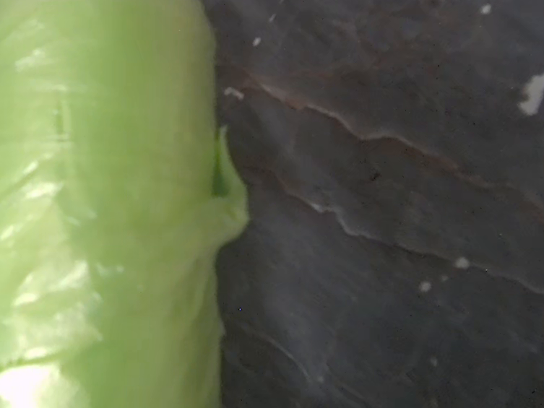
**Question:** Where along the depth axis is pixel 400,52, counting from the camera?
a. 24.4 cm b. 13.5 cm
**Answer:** b

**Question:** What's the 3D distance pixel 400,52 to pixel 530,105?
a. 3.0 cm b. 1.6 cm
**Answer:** a

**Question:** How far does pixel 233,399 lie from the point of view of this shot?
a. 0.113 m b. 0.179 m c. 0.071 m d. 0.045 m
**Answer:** a

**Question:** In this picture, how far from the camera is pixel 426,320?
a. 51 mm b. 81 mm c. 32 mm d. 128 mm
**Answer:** d

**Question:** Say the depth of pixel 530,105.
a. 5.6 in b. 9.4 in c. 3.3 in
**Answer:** a

